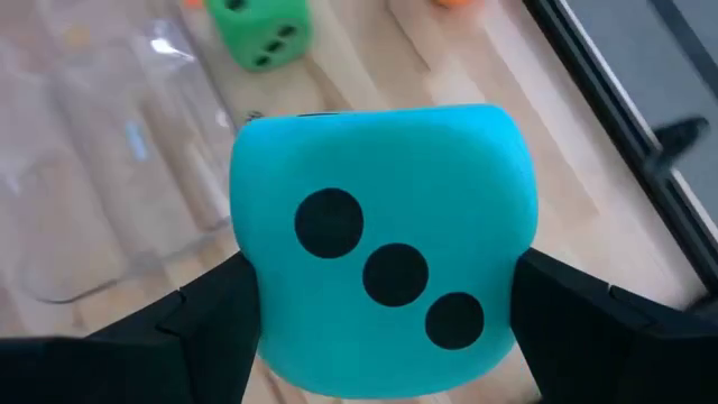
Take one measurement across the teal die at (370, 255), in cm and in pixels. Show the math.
Actual size ≈ 7.0 cm
Opposite edges: (250, 262), (529, 246)
Size in pixels = sqrt((529 - 250)^2 + (262 - 246)^2) = 279 px
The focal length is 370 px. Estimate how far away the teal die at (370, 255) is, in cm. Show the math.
Distance from the camera = focal length * actual size / size in pixels = 370 * 7.0 / 279 = 9.3 cm
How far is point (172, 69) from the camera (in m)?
0.364
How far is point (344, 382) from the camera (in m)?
0.099
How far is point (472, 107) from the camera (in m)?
0.089
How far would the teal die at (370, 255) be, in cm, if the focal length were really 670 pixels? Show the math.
Distance from the camera = focal length * actual size / size in pixels = 670 * 7.0 / 279 = 16.8 cm
